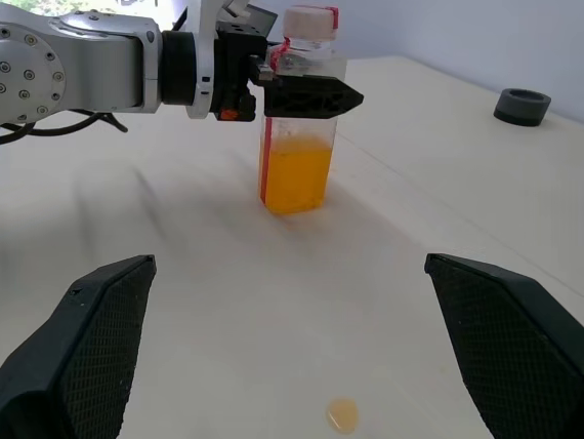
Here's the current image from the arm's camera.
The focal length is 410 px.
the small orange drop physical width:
1.5 centimetres
